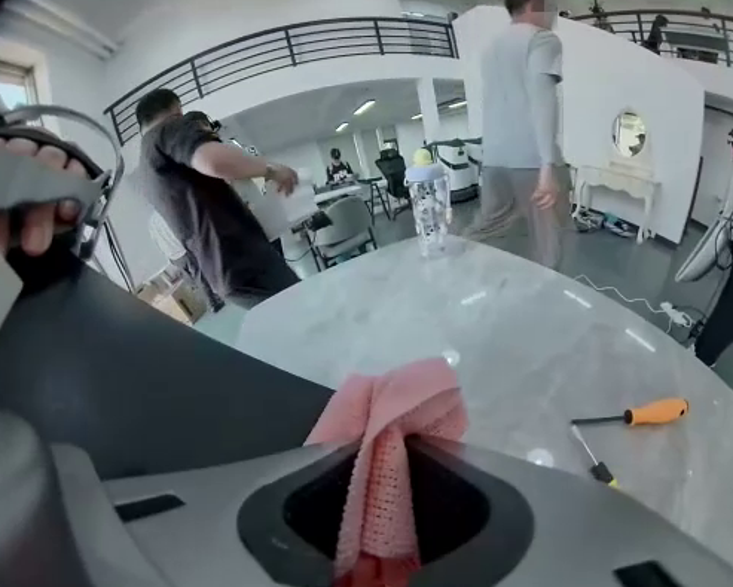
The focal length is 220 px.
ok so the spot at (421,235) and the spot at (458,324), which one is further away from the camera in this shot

spot at (421,235)

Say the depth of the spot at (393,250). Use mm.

650

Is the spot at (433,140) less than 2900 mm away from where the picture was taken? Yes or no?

no

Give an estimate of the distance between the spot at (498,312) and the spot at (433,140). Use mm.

4850

